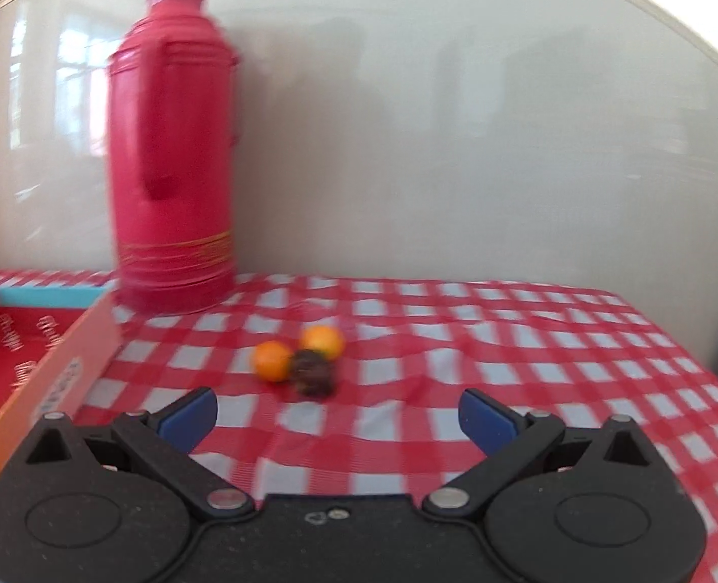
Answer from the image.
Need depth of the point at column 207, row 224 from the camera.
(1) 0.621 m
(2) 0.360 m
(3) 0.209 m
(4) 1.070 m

2

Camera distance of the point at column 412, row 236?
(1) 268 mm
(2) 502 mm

2

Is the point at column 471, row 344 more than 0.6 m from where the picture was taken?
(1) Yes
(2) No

2

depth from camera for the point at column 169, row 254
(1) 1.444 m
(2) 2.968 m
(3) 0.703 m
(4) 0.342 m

4

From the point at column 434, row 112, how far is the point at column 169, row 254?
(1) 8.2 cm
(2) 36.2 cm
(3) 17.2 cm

2

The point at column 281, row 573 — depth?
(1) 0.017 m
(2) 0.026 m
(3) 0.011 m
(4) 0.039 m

4

